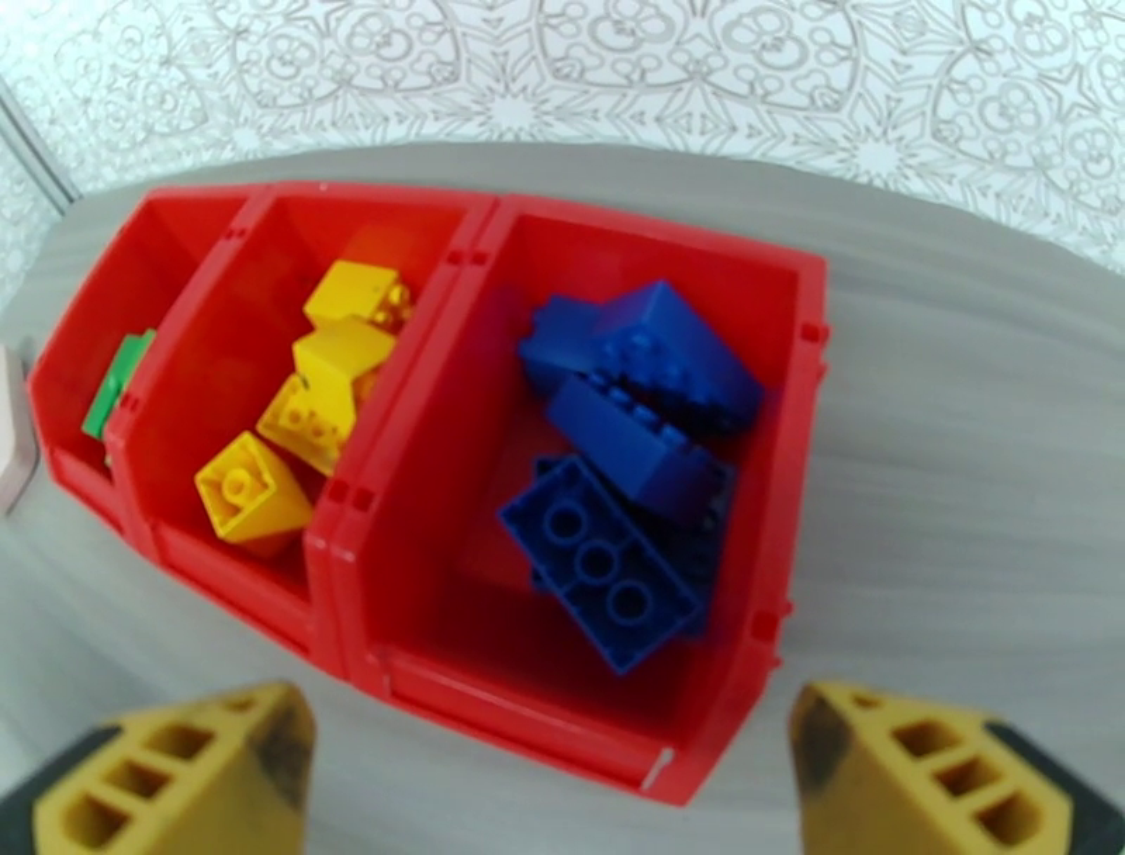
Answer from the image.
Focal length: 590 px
Prompt: In terms of the image's left and right, which way does the red tray @ x=404, y=595 go to reach the blue brick @ x=595, y=558?
Response: right

Prompt: Which way across the photo must the red tray @ x=404, y=595 be dragged so that it reaches the green lego @ x=131, y=349? Answer right or left.
Response: left

Prompt: On screen, relative to the blue brick @ x=595, y=558, is the green lego @ x=131, y=349 up or down?
Response: up

Prompt: Answer farther or closer: relative to the camera, which way must the blue brick @ x=595, y=558 move to reach the green lego @ x=131, y=349?
Response: farther

Prompt: Quick one: the blue brick @ x=595, y=558 wider than 7.8 centimetres?
Response: no

